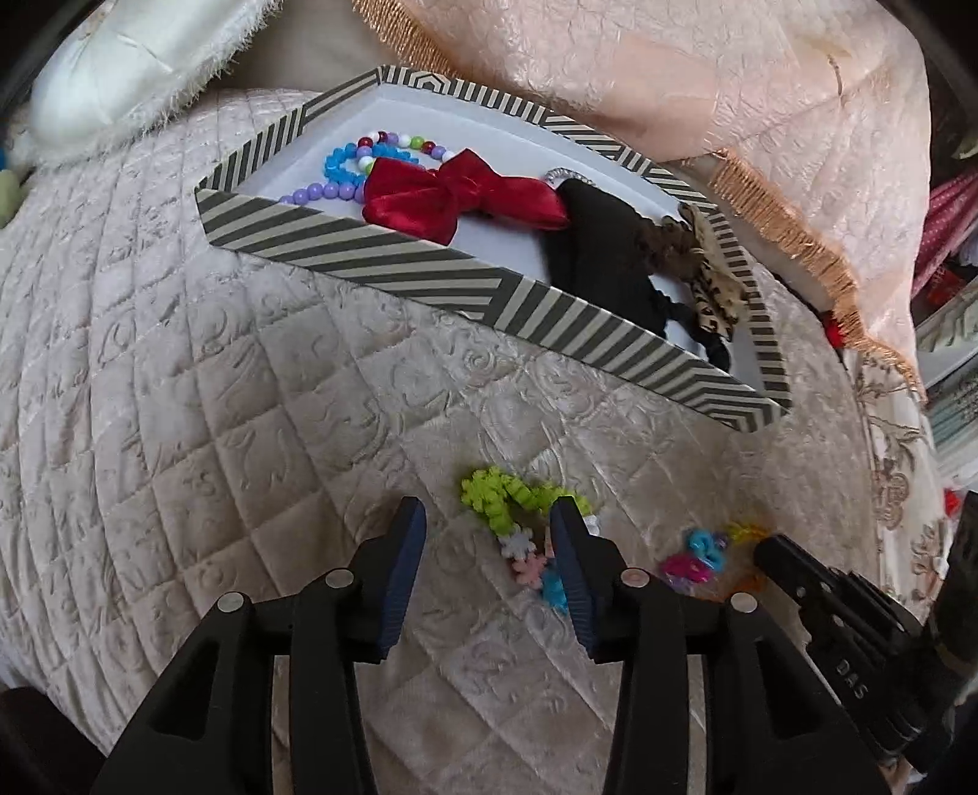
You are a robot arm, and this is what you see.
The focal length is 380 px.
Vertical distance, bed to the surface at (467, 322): 0 mm
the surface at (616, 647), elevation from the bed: 58 mm
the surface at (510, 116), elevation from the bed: 29 mm
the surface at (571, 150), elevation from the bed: 20 mm
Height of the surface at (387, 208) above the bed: 27 mm
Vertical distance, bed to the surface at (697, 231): 39 mm
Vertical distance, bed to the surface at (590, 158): 21 mm
